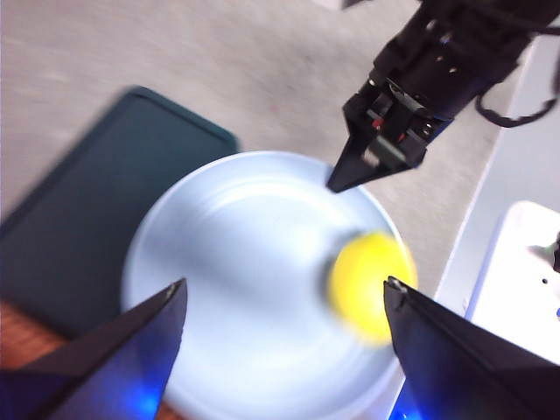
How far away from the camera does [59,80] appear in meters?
0.485

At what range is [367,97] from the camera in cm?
29.9

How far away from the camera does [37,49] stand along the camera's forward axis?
503 mm

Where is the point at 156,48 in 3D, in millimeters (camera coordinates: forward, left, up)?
(513, 167, 209)

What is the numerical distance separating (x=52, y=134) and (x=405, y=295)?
468 millimetres

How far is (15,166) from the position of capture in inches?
17.20

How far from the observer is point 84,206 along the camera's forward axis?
41.7 cm

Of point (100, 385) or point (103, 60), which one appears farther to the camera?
point (103, 60)

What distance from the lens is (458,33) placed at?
24.4cm

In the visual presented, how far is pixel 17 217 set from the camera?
1.346 ft

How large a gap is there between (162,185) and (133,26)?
0.800 ft

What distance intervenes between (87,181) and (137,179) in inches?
2.08

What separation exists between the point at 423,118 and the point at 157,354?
242 millimetres

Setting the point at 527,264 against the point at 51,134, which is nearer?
the point at 527,264

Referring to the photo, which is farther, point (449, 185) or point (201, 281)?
point (449, 185)

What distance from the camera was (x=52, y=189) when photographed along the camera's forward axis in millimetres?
423

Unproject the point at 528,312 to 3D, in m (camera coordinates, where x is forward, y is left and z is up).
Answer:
(0.398, -0.241, -0.102)
